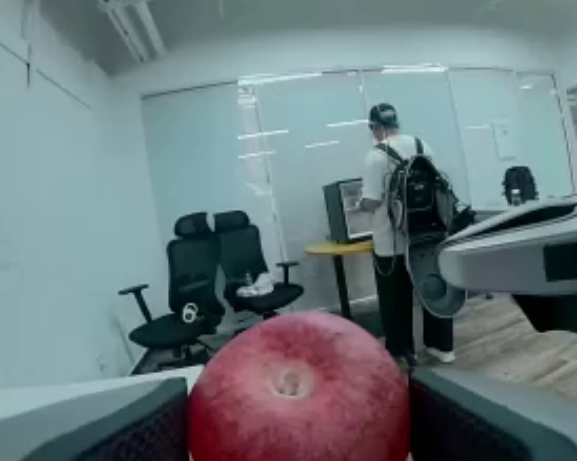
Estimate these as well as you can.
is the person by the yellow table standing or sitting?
standing up
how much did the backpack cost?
i can't tell the backpack's price from a photo.
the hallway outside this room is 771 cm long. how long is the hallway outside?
771 cm
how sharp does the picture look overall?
it's fairly soft and grainy, with the background lacking fine detail.
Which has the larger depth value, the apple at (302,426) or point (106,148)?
point (106,148)
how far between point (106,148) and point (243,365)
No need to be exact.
3.1 m
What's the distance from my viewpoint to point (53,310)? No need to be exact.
1.4 m
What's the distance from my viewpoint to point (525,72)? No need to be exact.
3.4 m
